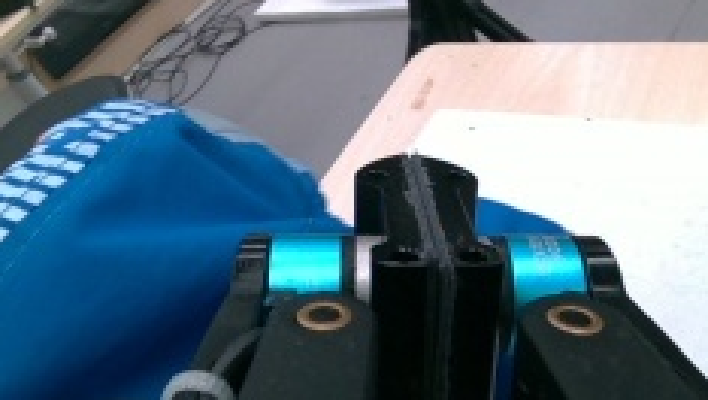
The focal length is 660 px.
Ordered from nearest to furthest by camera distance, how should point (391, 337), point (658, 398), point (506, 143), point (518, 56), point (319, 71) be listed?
point (658, 398), point (391, 337), point (506, 143), point (518, 56), point (319, 71)

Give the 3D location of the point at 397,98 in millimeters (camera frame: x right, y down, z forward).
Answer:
(40, -94, 608)

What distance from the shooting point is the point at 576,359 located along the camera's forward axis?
66 mm

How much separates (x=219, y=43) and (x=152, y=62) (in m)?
0.32

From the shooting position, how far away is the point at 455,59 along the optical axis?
616 millimetres

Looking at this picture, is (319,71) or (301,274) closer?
(301,274)

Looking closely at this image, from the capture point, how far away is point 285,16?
233.3 cm

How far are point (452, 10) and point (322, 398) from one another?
1376mm

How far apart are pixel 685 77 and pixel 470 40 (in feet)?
3.21

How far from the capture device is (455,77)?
0.59 m

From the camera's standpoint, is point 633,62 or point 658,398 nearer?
point 658,398

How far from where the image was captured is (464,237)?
9.0 centimetres

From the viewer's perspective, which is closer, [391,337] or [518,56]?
[391,337]

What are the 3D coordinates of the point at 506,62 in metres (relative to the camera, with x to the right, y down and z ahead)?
(0.135, -0.122, 0.579)

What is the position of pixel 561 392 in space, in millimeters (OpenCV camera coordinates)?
(19, 18, 62)

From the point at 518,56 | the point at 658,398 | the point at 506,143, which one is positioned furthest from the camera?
the point at 518,56

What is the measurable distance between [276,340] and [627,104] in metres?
0.47

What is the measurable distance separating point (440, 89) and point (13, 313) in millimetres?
510

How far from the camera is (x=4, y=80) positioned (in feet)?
5.63

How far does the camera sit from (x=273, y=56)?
219.4 centimetres

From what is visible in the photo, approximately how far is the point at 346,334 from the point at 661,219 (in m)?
0.36

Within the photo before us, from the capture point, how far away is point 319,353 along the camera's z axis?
0.07m

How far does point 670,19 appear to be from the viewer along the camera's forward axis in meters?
1.53
